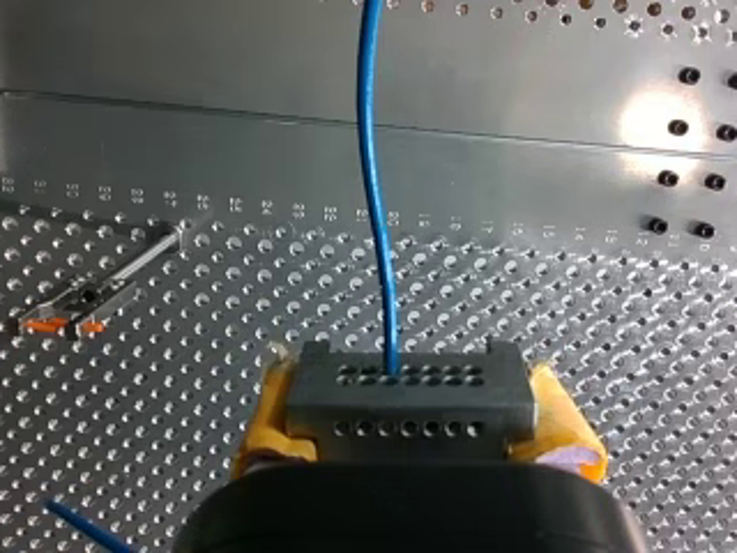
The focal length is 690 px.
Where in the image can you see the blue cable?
[371, 173]

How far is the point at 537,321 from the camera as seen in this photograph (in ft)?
1.497

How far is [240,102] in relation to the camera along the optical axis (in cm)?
42.3

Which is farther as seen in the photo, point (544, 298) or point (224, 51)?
point (544, 298)

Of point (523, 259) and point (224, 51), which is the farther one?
point (523, 259)

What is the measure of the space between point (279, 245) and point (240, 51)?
118mm

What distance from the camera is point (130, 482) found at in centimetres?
50.2

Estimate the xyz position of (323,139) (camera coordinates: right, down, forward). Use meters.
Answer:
(-0.027, -0.084, 0.428)

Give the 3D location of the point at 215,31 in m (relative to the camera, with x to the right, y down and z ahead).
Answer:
(-0.089, -0.142, 0.412)

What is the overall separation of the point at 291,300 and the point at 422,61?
17.1 cm

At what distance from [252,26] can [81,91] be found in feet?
0.360

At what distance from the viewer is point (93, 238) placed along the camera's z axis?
1.481 feet

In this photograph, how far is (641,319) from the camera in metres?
0.455

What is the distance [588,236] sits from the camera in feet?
1.437

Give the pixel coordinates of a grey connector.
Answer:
(408, 388)

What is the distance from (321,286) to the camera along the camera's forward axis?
17.91 inches

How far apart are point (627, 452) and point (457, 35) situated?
1.000 ft

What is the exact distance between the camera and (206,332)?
467 millimetres

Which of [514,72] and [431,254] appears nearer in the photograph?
[514,72]
